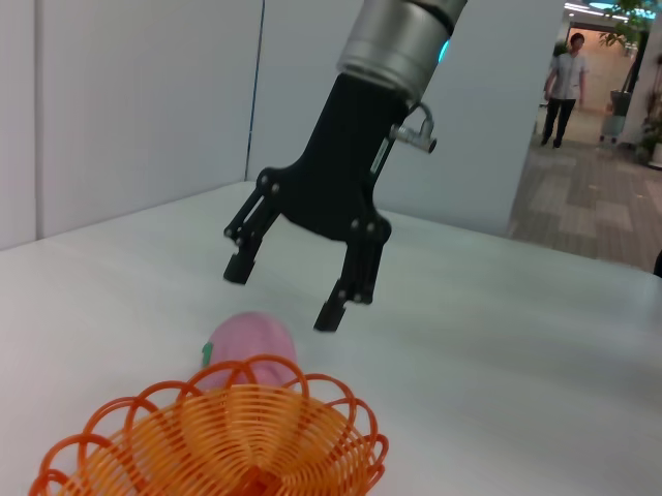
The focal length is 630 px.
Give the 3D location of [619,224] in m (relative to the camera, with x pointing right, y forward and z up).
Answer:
(1.416, 3.054, 0.127)

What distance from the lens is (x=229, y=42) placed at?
0.77 meters

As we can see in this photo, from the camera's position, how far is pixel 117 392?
1.220 ft

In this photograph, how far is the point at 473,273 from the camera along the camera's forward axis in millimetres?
669

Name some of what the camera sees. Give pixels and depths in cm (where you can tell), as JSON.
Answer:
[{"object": "person", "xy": [564, 85]}, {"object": "peach", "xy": [246, 346], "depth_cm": 35.9}]

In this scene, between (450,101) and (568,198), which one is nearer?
(450,101)

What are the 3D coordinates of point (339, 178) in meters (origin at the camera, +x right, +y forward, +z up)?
(0.009, 0.341, 0.040)

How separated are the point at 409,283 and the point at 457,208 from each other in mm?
255

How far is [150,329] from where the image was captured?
1.478 feet

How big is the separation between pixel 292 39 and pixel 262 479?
0.66 meters

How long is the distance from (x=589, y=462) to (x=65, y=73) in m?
0.51

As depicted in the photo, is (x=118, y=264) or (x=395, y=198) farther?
(x=395, y=198)

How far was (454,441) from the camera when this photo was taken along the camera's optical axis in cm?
37.3

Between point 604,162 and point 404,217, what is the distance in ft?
14.44

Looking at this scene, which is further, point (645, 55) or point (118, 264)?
point (645, 55)

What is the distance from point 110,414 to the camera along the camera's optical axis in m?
0.35

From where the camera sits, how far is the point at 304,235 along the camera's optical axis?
71.1 cm

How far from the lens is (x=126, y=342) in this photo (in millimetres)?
428
